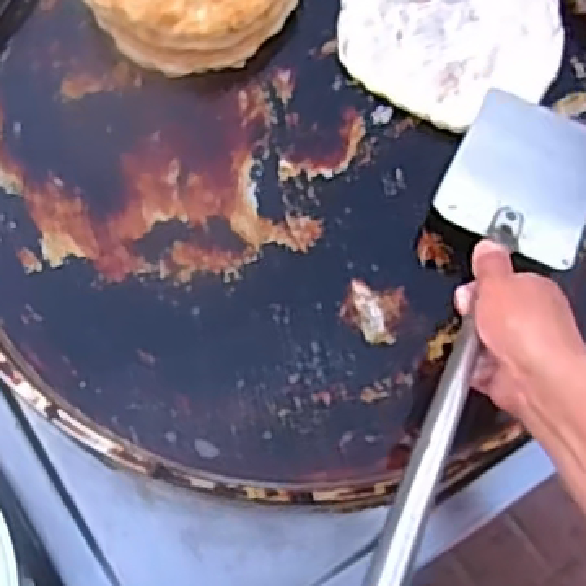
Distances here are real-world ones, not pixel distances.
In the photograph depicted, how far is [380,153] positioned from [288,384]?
0.632 ft

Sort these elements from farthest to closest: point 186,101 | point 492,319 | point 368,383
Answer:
1. point 186,101
2. point 368,383
3. point 492,319

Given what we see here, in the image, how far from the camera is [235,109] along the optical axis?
0.705 m

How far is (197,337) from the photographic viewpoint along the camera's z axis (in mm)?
645

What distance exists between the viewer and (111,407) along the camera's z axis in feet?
2.066

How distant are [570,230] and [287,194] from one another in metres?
0.201

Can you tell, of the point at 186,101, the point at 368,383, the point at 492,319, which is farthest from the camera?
the point at 186,101

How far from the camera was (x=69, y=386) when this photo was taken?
633 millimetres

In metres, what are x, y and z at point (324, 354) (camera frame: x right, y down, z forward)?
(0.022, 0.042, 0.648)

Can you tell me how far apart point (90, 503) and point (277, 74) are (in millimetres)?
353

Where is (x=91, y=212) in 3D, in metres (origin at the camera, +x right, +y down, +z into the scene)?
(-0.150, -0.060, 0.678)

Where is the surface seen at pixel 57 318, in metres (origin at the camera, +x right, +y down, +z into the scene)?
(-0.168, 0.018, 0.652)

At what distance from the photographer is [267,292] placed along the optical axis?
2.165 feet

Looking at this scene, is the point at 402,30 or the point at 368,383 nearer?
the point at 368,383

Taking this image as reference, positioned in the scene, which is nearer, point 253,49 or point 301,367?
point 301,367

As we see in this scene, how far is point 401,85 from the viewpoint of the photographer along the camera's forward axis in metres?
0.708

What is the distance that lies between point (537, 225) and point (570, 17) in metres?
0.206

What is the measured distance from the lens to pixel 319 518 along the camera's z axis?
649mm

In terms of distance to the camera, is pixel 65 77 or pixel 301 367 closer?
pixel 301 367

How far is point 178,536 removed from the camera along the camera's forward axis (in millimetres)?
644

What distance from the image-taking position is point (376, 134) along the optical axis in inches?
27.71

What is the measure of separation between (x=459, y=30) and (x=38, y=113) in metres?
0.335

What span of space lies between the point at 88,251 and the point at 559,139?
0.358 meters
